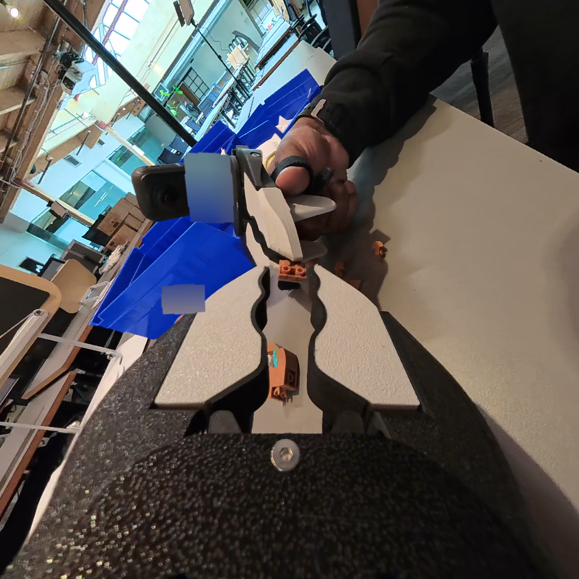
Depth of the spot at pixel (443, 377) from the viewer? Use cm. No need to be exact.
7cm
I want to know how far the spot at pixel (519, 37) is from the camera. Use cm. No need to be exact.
18cm
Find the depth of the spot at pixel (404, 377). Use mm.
69mm
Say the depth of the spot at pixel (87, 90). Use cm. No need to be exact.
483cm
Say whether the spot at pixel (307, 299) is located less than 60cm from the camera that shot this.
Yes
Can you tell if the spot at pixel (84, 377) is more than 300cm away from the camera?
No
